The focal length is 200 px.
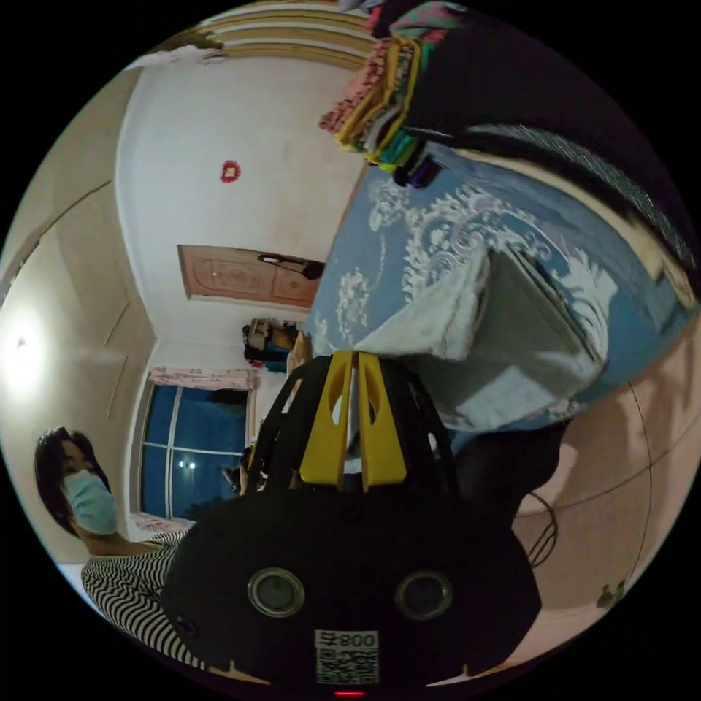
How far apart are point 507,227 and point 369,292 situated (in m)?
0.496

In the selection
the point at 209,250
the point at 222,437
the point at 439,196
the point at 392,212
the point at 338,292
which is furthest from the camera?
the point at 222,437

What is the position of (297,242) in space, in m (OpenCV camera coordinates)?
(-0.780, -1.644, 2.639)

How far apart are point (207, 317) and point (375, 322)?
3894 millimetres

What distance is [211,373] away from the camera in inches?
140.23

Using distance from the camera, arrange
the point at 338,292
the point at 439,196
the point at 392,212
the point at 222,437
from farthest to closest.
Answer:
the point at 222,437, the point at 338,292, the point at 392,212, the point at 439,196

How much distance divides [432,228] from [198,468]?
4.691 meters

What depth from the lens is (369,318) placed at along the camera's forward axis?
0.683 meters

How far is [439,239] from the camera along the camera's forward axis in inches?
15.44

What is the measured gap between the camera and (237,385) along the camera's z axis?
3768 mm

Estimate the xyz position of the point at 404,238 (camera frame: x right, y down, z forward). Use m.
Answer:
(0.152, -0.334, 0.512)

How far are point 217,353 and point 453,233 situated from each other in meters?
4.623

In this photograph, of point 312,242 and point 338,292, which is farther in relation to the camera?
point 312,242

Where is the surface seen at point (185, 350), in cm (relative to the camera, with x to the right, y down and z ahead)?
(-353.0, -13.4, 351.3)

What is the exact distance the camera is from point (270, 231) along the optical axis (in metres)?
2.383

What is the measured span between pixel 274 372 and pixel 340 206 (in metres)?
3.449

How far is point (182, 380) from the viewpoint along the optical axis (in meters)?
3.312

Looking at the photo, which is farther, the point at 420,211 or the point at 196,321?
the point at 196,321

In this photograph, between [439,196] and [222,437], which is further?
[222,437]

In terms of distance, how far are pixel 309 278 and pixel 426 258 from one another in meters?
2.997

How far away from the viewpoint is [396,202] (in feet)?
1.807

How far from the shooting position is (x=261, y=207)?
206.6cm

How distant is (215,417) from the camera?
3.519m
